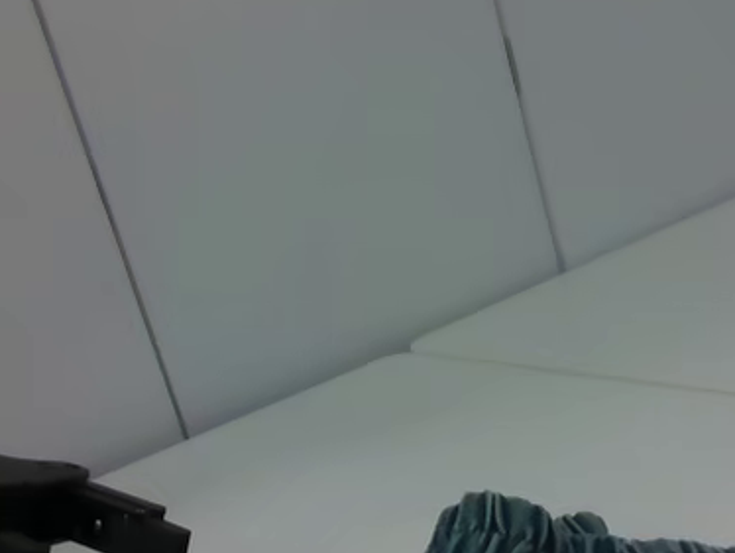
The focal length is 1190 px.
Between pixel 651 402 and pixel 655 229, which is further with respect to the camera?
pixel 655 229

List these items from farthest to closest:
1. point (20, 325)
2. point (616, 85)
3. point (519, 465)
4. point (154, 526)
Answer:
1. point (616, 85)
2. point (20, 325)
3. point (519, 465)
4. point (154, 526)

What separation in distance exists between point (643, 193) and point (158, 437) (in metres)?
0.52

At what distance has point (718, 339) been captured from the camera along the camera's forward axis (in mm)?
794

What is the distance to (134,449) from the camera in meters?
0.92

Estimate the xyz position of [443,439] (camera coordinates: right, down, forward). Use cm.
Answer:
(4.9, 10.5, 76.2)

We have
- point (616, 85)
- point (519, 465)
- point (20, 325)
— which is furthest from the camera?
point (616, 85)

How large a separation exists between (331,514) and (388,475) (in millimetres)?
52

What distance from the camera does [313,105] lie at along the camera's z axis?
0.97 meters

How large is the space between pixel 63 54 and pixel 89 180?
0.09 meters

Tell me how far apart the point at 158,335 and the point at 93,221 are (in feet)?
0.33

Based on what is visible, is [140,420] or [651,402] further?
[140,420]

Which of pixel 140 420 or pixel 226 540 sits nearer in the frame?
pixel 226 540

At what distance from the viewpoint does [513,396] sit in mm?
804

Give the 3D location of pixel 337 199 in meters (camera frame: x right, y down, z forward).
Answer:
(-0.025, -0.064, 0.987)

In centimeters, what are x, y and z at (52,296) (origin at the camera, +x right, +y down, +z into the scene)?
(-23.3, 1.5, 88.4)

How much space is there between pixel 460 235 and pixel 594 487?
456 mm

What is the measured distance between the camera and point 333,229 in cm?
98.8

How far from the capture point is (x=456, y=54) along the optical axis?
102.9cm

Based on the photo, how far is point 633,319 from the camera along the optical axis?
90.0 cm

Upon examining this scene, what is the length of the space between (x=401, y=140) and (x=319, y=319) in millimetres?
168

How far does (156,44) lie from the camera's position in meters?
0.91

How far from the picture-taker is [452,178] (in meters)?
1.04
